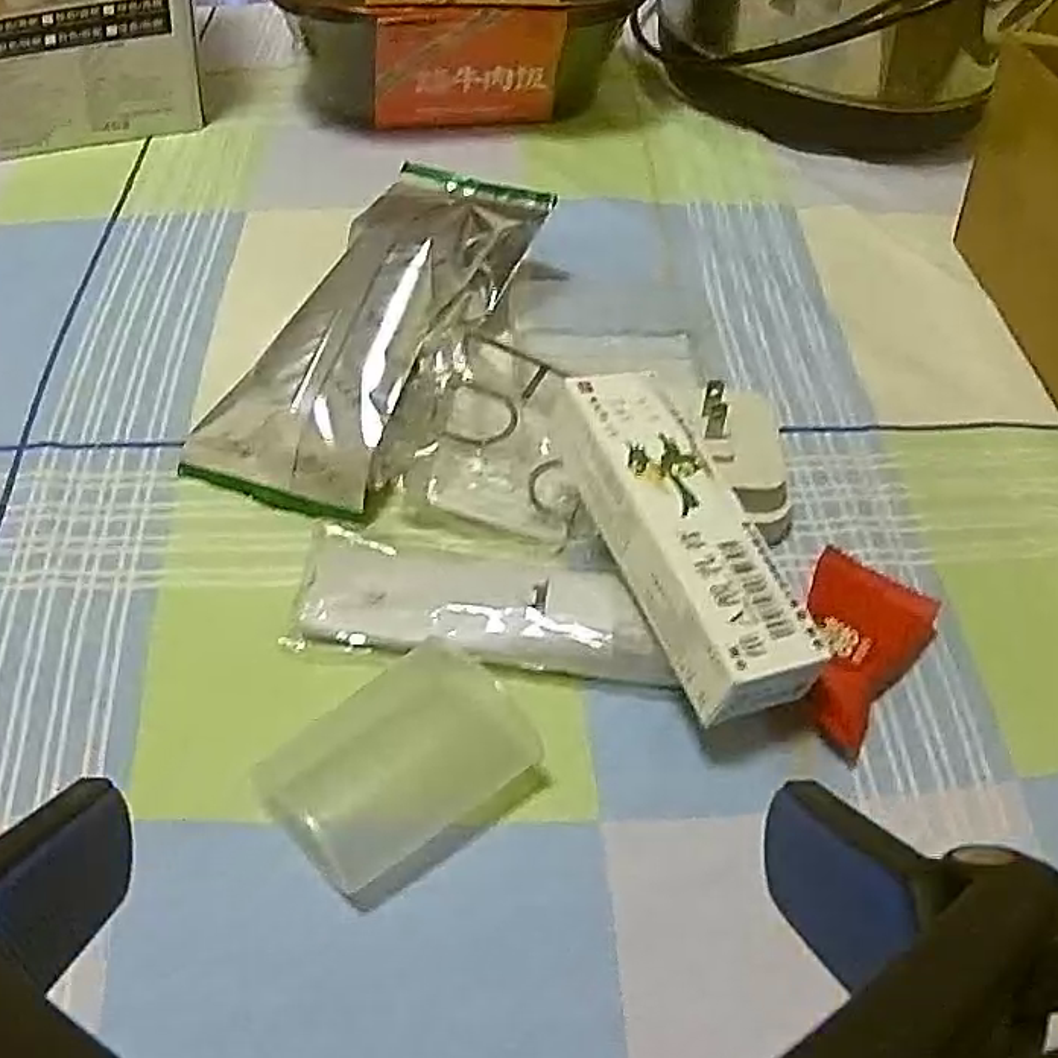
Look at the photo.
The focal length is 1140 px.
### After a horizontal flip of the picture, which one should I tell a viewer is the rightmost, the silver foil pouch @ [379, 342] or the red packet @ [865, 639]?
the silver foil pouch

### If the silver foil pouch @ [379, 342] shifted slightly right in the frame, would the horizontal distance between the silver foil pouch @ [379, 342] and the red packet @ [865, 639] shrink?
yes

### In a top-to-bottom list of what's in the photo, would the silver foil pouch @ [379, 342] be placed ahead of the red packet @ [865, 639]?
yes

